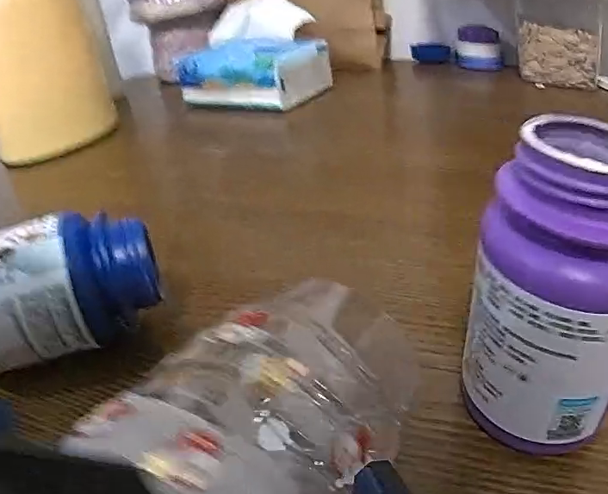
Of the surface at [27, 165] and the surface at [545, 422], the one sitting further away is the surface at [27, 165].
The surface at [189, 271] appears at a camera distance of 279 millimeters.
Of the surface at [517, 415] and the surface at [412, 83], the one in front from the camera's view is the surface at [517, 415].
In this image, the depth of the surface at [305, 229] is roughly 305 millimeters.
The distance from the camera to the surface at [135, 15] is 636 millimeters.
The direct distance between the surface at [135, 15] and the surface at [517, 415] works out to 664 millimeters.
